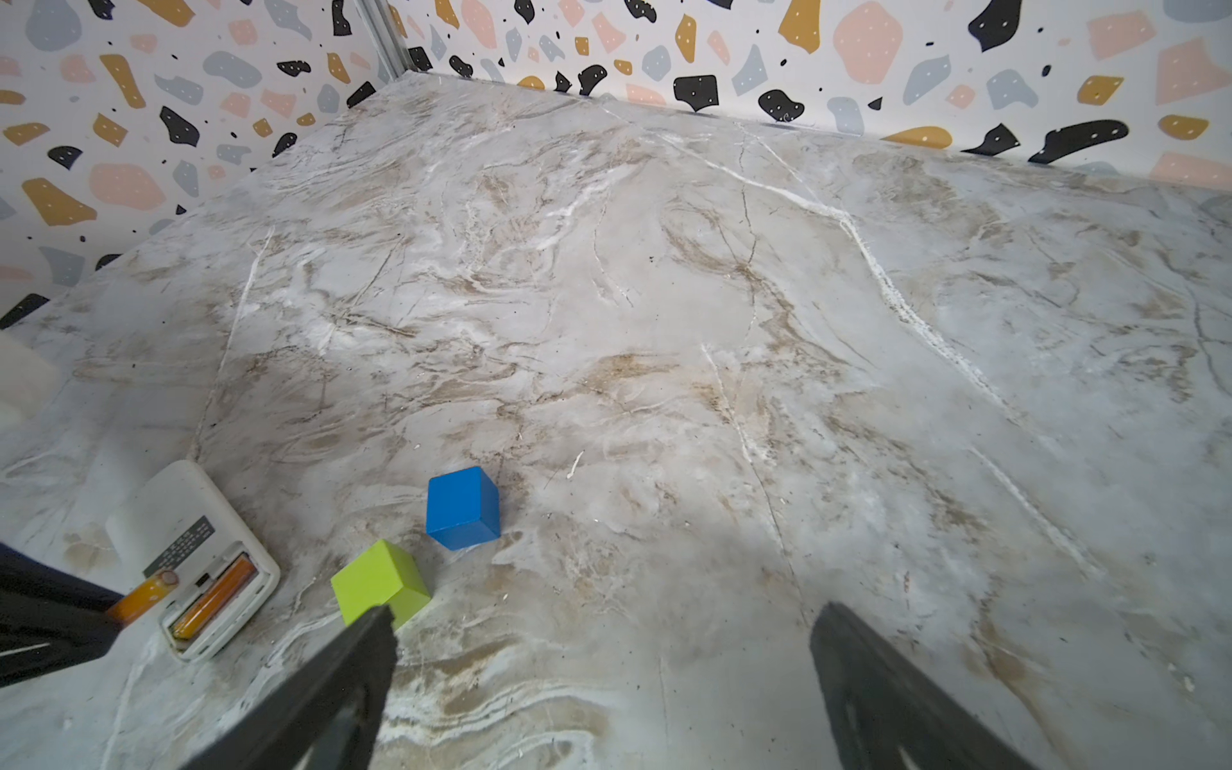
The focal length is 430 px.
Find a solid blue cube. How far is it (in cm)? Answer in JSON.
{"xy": [464, 498], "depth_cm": 23.1}
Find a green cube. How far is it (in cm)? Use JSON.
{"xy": [378, 579], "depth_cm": 21.4}
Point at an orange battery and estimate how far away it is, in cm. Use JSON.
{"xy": [241, 570], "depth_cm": 24.2}
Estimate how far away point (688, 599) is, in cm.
21.6
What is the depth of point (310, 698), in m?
0.068
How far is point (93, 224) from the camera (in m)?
0.522
